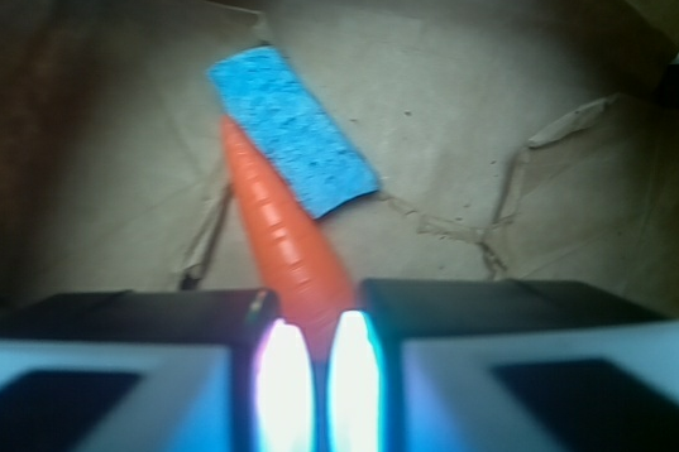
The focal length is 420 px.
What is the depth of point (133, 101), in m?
0.178
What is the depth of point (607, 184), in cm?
14.5
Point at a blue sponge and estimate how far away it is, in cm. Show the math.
Position in the image: (263, 95)
Edges: (263, 152), (320, 107)
Apparent size = √((320 - 263)² + (152 - 107)²) = 73 px
Actual size ≈ 2.5 cm
Distance from the camera = focal length × actual size / apparent size = 420 × 2.5 / 73 = 14.4 cm
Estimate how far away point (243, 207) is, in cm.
15.2
